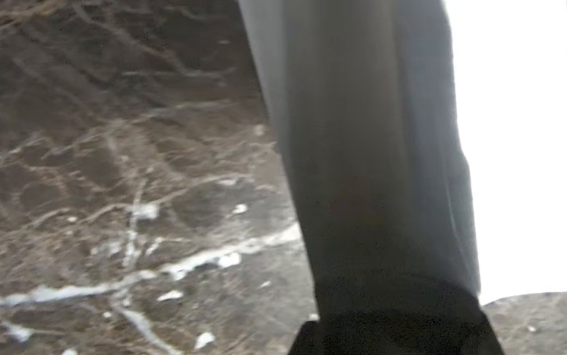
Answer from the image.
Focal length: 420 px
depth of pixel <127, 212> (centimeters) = 18
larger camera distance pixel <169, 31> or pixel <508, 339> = pixel <508, 339>
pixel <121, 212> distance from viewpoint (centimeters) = 18
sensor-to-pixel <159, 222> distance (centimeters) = 18
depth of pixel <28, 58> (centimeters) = 17
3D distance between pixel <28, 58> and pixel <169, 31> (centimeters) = 5
